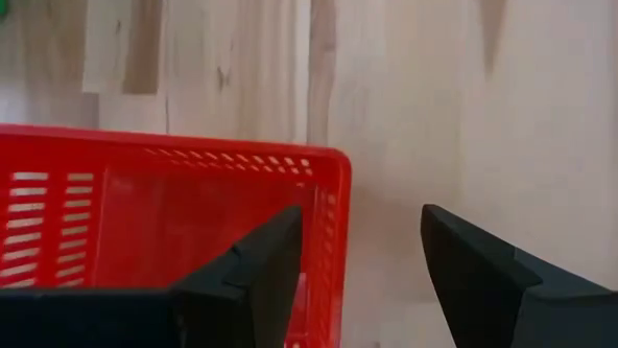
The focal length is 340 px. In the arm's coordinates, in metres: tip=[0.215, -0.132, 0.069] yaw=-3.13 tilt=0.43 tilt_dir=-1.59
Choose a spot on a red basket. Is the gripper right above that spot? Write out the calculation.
Red basket: at (131, 205)
Going straight down, the gripper lands at: (351, 206)
Error right in the picture ≈ -0.131 m
Error up in the picture ≈ 0.002 m
Picture right, in the arm's axes = (cos(yaw), sin(yaw)) = (cos(-3.13), sin(-3.13)) = (-1.000, -0.012)
Picture up, in the arm's axes = (-sin(yaw), cos(yaw)) = (0.012, -1.000)
Move = error right · picture right + error up · picture up = -0.131 · (-1.000, -0.012) + 0.002 · (0.012, -1.000) = (0.131, 0.000) m
Target = tip + move = (0.215, -0.132) + (0.131, 0.000) = (0.346, -0.132) m
Length of the move = √(0.131² + 0.000²) = 0.131 m
Lined up (within 0.02 m)? 0.131 ≥ 0.02, so no
